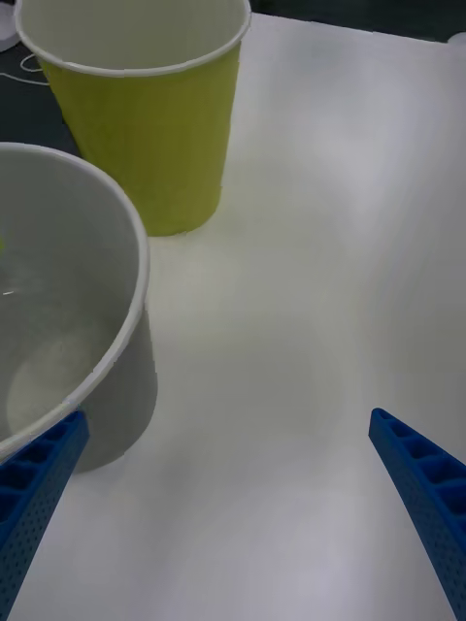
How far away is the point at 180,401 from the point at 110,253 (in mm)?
181

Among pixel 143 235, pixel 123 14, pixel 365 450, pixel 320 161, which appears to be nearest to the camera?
pixel 143 235

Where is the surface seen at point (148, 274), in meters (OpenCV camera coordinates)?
(-0.045, -0.021, 0.208)

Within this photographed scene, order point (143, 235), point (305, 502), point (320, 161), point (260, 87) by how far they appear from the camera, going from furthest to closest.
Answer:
point (260, 87)
point (320, 161)
point (305, 502)
point (143, 235)

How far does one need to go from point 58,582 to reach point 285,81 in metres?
0.783

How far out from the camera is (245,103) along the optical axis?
0.647 m

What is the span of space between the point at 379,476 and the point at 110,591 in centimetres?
26.8

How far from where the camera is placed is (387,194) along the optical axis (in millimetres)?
558

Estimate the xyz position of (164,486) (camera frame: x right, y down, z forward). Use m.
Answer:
(-0.064, 0.168, 0.366)

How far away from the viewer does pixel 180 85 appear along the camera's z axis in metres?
0.314

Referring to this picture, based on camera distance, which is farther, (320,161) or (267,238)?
(320,161)

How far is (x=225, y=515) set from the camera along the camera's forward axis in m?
0.357

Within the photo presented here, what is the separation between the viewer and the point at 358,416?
15.93 inches

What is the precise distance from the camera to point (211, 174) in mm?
445

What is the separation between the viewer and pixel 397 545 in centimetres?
35.0

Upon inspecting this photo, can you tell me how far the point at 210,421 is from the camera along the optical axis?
15.62 inches

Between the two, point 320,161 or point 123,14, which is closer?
point 123,14

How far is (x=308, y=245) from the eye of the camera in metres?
0.509

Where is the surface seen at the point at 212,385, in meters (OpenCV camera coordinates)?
(-0.021, 0.079, 0.415)

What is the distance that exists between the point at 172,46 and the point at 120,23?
5.9cm

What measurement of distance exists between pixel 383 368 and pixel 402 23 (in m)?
2.689

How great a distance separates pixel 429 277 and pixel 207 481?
37.1 cm

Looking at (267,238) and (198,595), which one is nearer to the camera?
(198,595)
